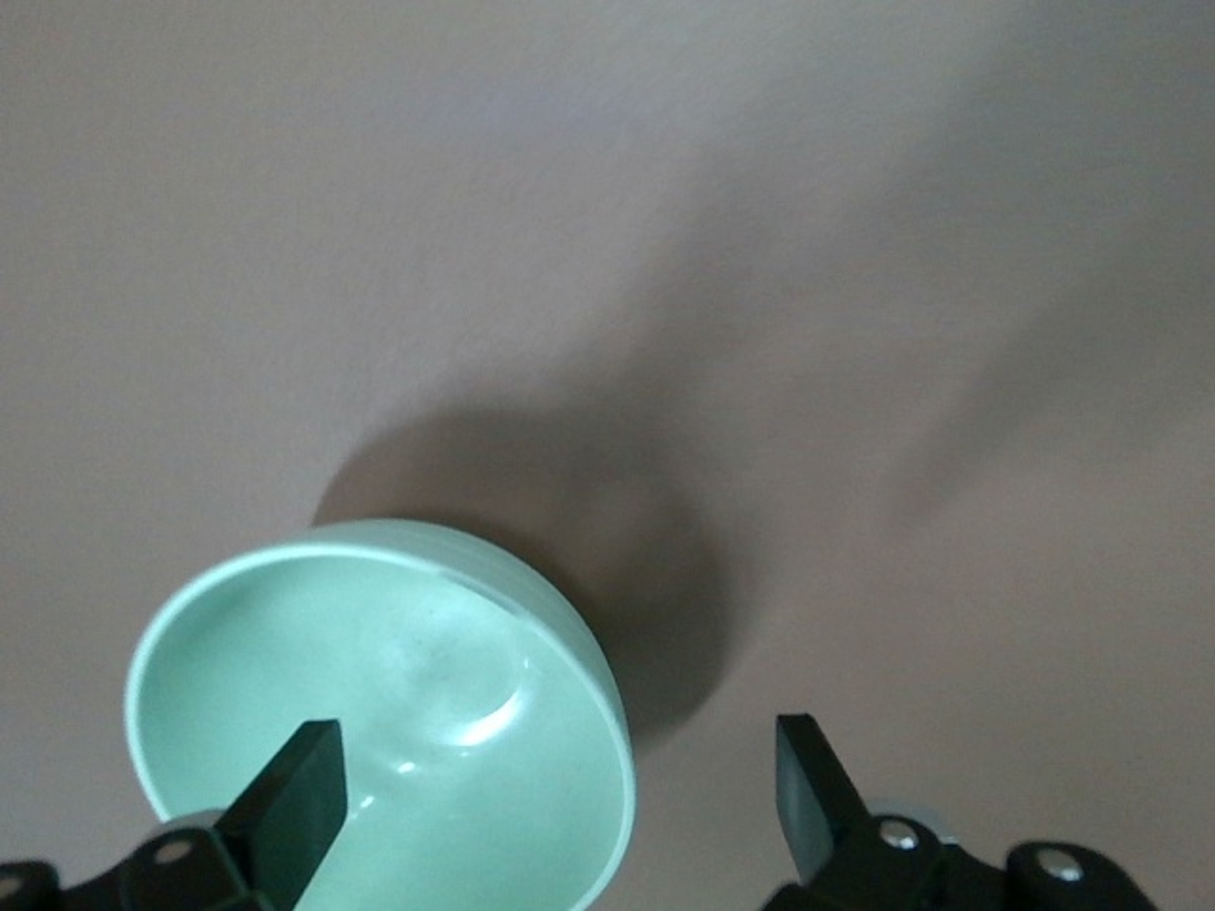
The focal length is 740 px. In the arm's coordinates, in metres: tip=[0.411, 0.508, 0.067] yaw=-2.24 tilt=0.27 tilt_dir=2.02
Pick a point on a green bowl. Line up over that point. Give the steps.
Green bowl: pixel (462, 674)
Spot straight below the gripper: (589, 621)
Gap right in the picture ≈ -0.041 m
Gap up in the picture ≈ -0.024 m
Picture right, in the arm's axes = (cos(yaw), sin(yaw)) = (cos(-2.24), sin(-2.24)) = (-0.620, -0.784)
Picture up, in the arm's axes = (-sin(yaw), cos(yaw)) = (0.784, -0.620)
Move = gap right · picture right + gap up · picture up = -0.041 · (-0.620, -0.784) + (-0.024) · (0.784, -0.620) = (0.007, 0.047) m
Target = tip + move = (0.411, 0.508) + (0.007, 0.047) = (0.418, 0.555) m
Length of the move = √(0.007² + 0.047²) = 0.048 m
Lined up already (within 0.02 m)? 0.048 ≥ 0.02, so no
